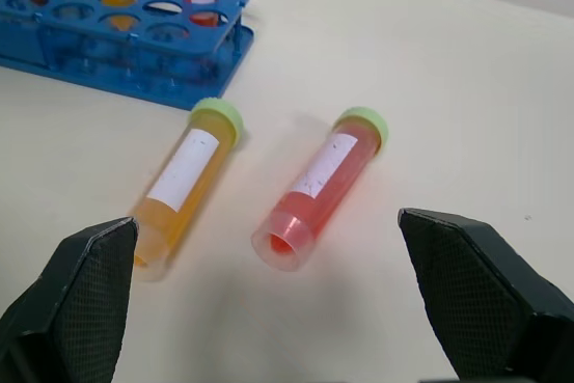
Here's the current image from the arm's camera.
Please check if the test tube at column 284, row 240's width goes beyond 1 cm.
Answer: Yes
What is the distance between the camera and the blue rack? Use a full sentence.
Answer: The camera's distance to the blue rack comes out to 27.0 cm.
